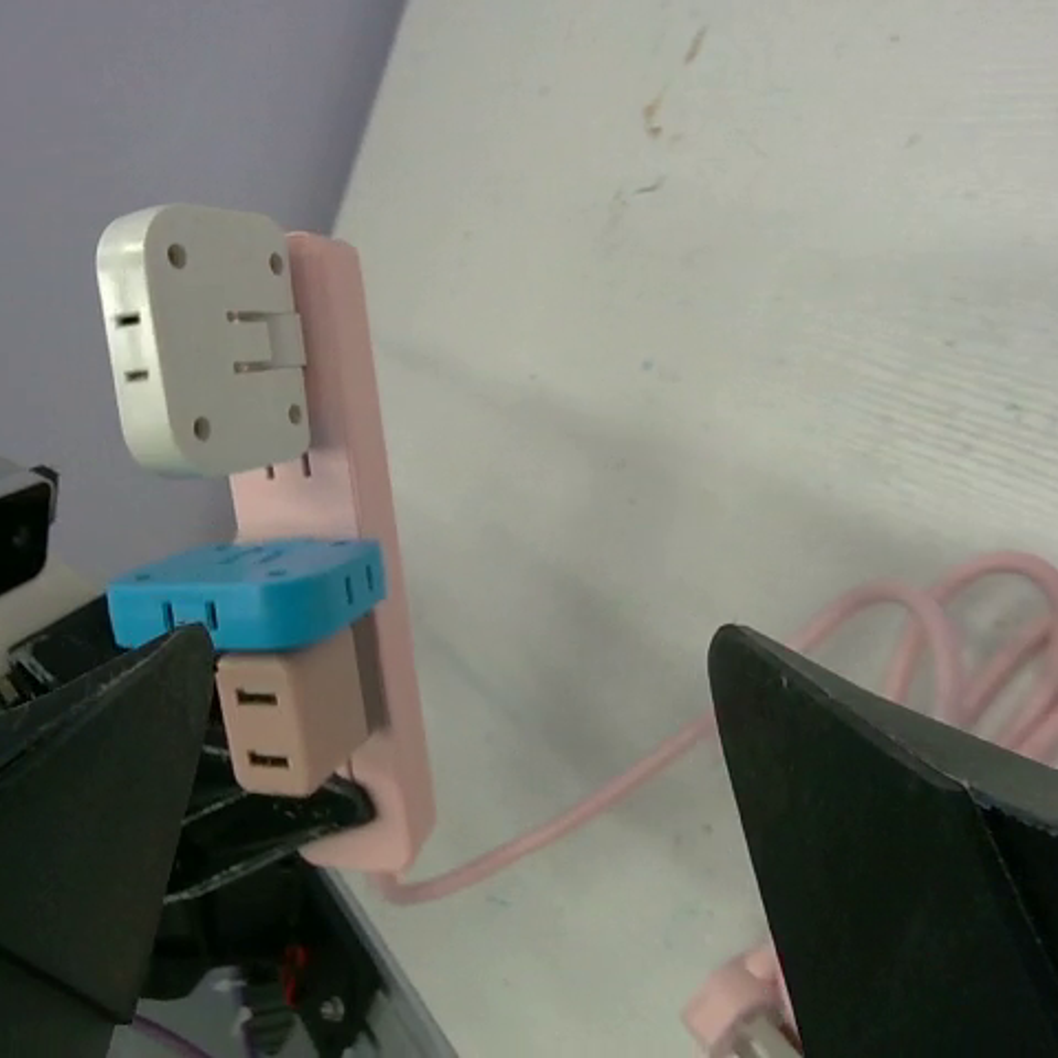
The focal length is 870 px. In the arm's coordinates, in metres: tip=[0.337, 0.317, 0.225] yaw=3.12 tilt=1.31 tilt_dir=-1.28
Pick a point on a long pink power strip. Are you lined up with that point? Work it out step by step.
Long pink power strip: at (333, 490)
Going straight down, the gripper lands at: (954, 718)
Gap right in the image ≈ -0.090 m
Gap up in the image ≈ 0.061 m
Image right, in the arm's axes = (cos(yaw), sin(yaw)) = (cos(3.12), sin(3.12)) = (-1.000, 0.022)
Image up, in the arm's axes = (-sin(yaw), cos(yaw)) = (-0.022, -1.000)
Move = gap right × image right + gap up × image up = -0.090 × (-1.000, 0.022) + 0.061 × (-0.022, -1.000) = (0.089, -0.063) m
Target = tip + move = (0.337, 0.317) + (0.089, -0.063) = (0.426, 0.254) m
Distance to move = √(0.089² + (-0.063)²) = 0.109 m
Lined up (within 0.02 m)? 0.109 ≥ 0.02, so no
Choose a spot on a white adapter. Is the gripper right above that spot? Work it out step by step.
White adapter: at (192, 276)
Going straight down, the gripper lands at: (954, 718)
Gap right in the image ≈ -0.065 m
Gap up in the image ≈ 0.095 m
Image right, in the arm's axes = (cos(yaw), sin(yaw)) = (cos(3.12), sin(3.12)) = (-1.000, 0.022)
Image up, in the arm's axes = (-sin(yaw), cos(yaw)) = (-0.022, -1.000)
Move = gap right × image right + gap up × image up = -0.065 × (-1.000, 0.022) + 0.095 × (-0.022, -1.000) = (0.063, -0.096) m
Target = tip + move = (0.337, 0.317) + (0.063, -0.096) = (0.400, 0.221) m
Distance to move = √(0.063² + (-0.096)²) = 0.115 m
Lined up (within 0.02 m)? 0.115 ≥ 0.02, so no
